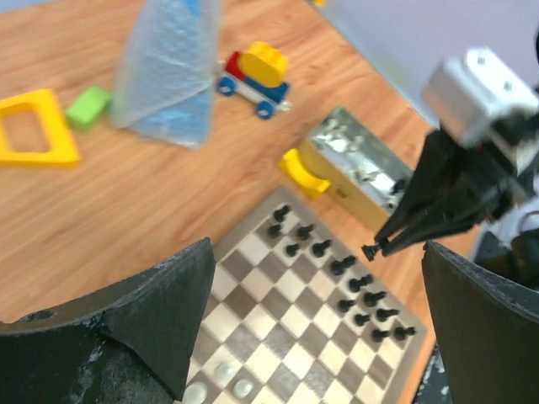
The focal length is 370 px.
* **the yellow arch block at (313, 185) L/R of the gripper:** left
* **fingertips to the board at (293, 345):** 0.294 metres
* **forward distance from the gripper tips along the tool axis to the yellow arch block at (313, 185):** 0.276 metres
